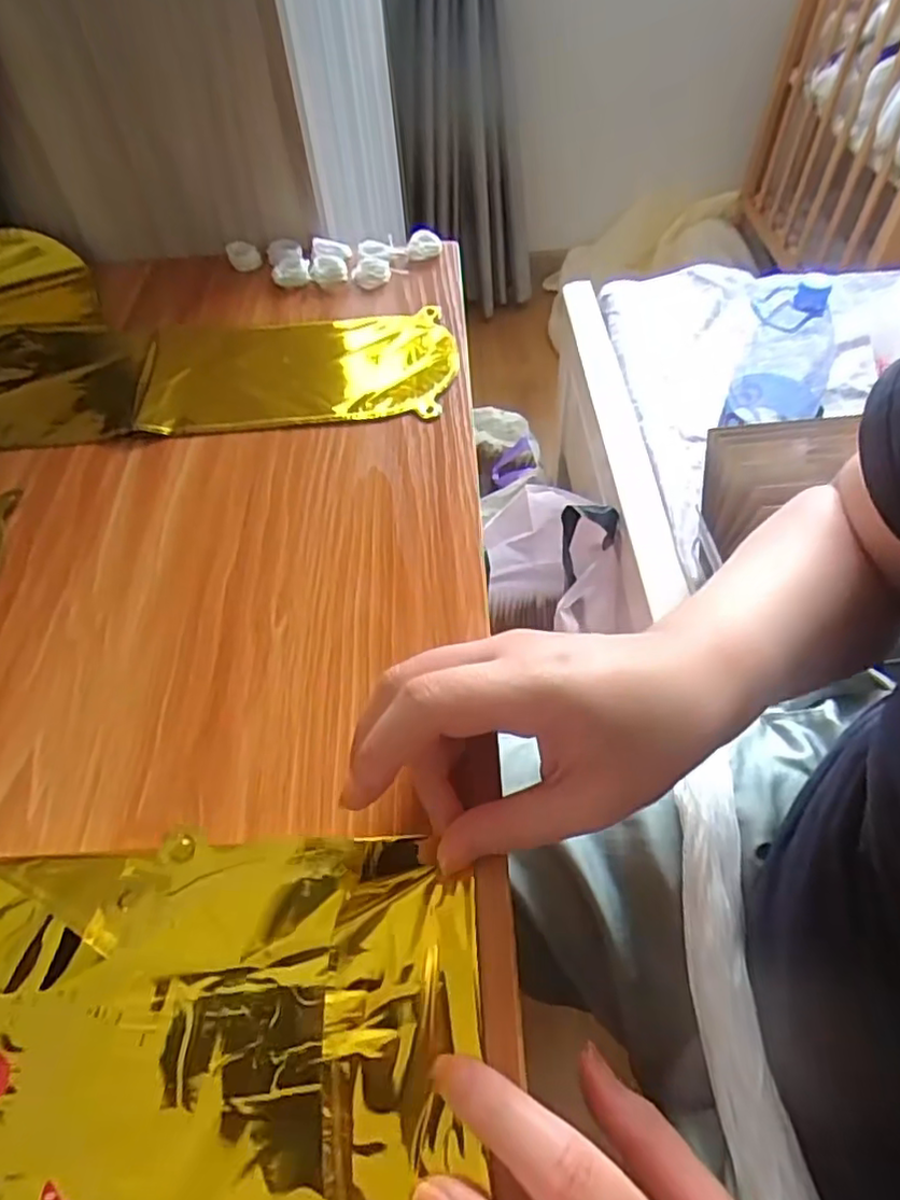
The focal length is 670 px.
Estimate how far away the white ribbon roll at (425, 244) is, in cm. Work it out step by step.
Edges: (405, 246), (442, 246)
Real span ≈ 2.9 cm
Span in the image = 442 − 405 = 37 px
Distance = focal length × real span / span in the image = 670 × 2.9 / 37 = 52.5 cm
